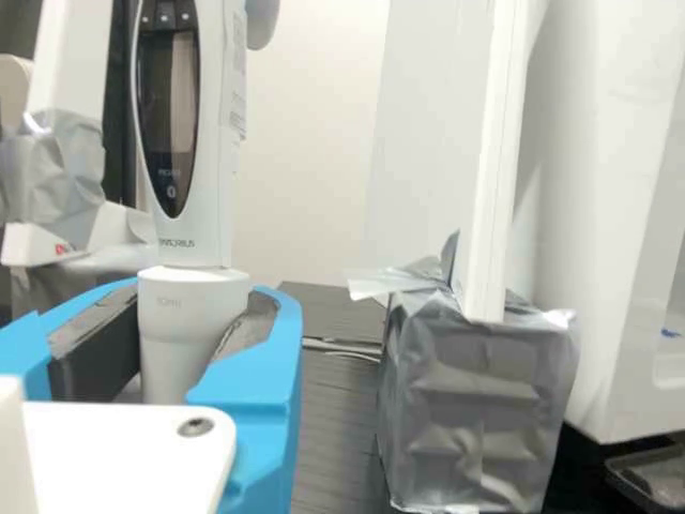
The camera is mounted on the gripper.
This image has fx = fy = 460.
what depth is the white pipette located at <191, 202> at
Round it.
Around 11cm.
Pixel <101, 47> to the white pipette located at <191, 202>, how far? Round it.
Around 28cm, point to point.
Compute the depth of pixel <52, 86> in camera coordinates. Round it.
I'd estimate 28cm.
